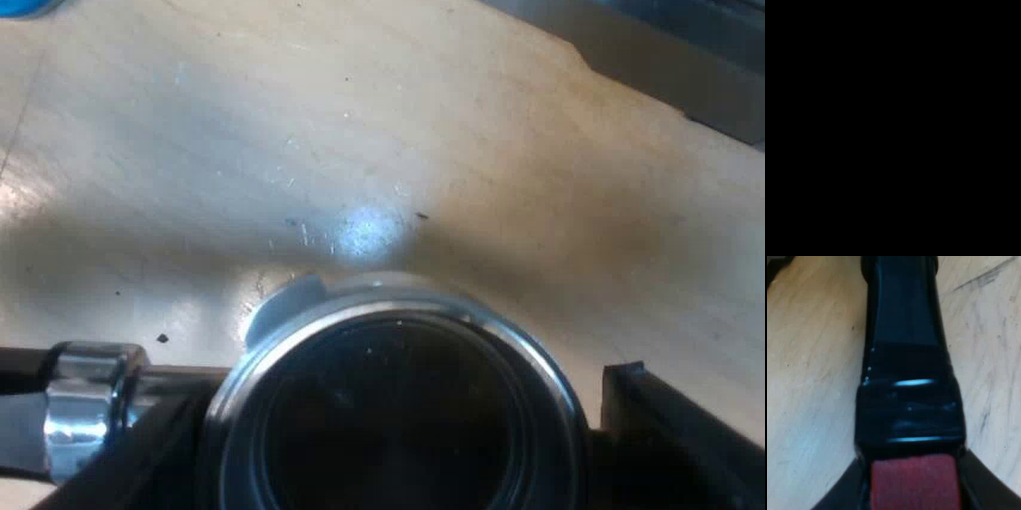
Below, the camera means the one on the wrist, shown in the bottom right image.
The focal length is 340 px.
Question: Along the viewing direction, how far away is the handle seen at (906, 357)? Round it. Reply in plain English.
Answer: The range from the camera to the handle seen at (906, 357) is 9 cm.

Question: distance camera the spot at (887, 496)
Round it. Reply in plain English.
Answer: Looking through the camera, the spot at (887, 496) is about 8 cm away.

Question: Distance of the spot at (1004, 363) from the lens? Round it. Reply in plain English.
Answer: Along the camera's viewing axis, the spot at (1004, 363) is 24 cm out.

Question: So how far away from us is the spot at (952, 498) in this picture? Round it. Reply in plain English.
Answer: The spot at (952, 498) has a depth from the camera of 8 cm.

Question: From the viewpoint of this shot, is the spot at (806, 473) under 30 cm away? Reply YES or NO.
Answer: YES

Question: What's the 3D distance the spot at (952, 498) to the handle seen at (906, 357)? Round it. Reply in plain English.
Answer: The segment joining the spot at (952, 498) and the handle seen at (906, 357) has a length of 4 cm.

